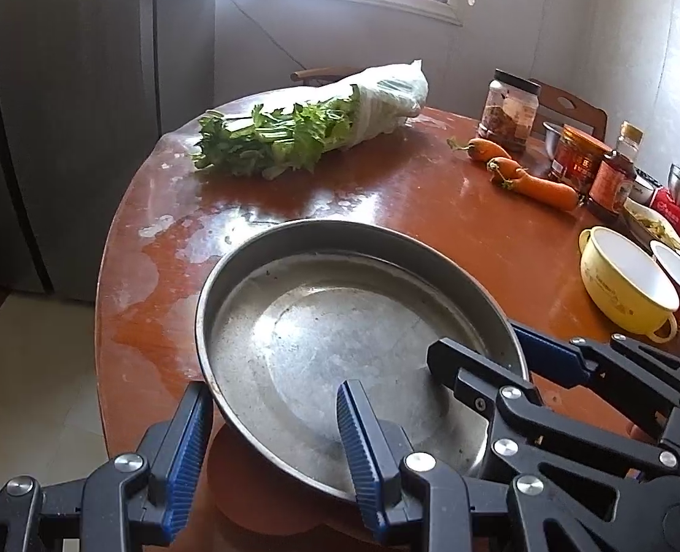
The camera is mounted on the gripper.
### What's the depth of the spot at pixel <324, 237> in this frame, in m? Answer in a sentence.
From the lens, the spot at pixel <324, 237> is about 0.184 metres away.

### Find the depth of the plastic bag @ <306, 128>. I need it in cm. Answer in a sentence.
The z-distance from the camera to the plastic bag @ <306, 128> is 31.1 centimetres.

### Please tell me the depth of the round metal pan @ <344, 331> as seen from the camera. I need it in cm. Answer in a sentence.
From the lens, the round metal pan @ <344, 331> is about 16.4 centimetres away.

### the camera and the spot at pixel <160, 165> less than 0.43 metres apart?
yes

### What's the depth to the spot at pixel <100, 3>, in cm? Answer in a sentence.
The estimated depth of the spot at pixel <100, 3> from the camera is 52.0 centimetres.

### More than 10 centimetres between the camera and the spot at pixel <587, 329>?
yes

